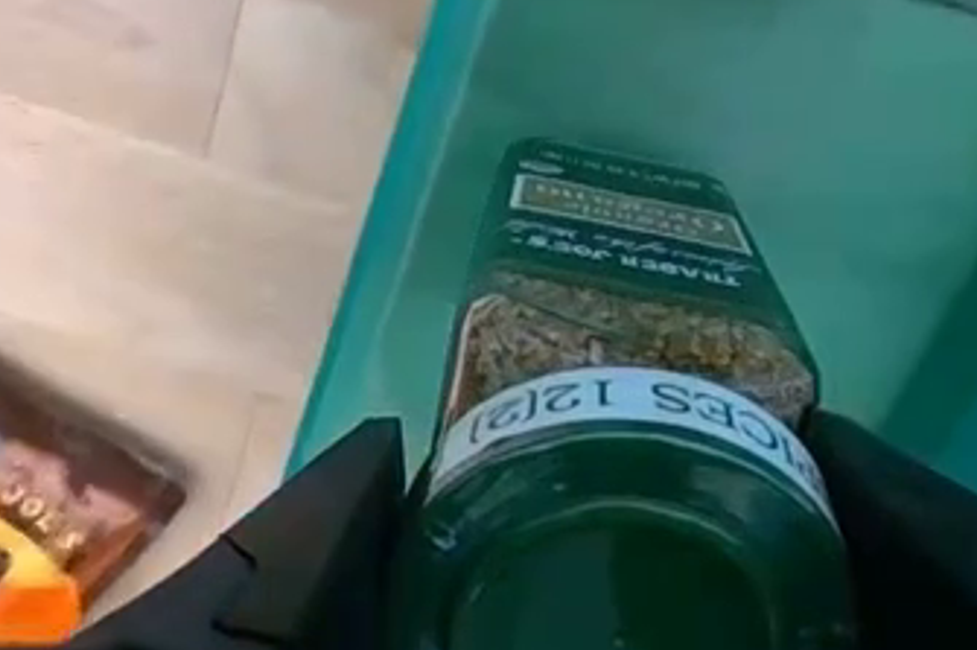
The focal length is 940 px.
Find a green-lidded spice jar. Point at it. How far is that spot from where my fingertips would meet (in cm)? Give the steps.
Where the fingertips would meet: at (610, 456), depth: about 10.9 cm
Green-lidded spice jar: at (619, 584), depth: about 8.3 cm
Forward = object depth - fingertip depth = 8.3 - 10.9 = -2.6 cm
Right of the fingertips: about -0.2 cm
Down from the fingertips: about 0.7 cm
Distance = sqrt(forward^2 + right^2 + down^2) = sqrt((-2.6)^2 + (-0.2)^2 + 0.7^2) = 2.7 cm
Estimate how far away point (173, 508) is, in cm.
20.9
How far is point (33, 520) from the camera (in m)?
0.205
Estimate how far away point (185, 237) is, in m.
0.188
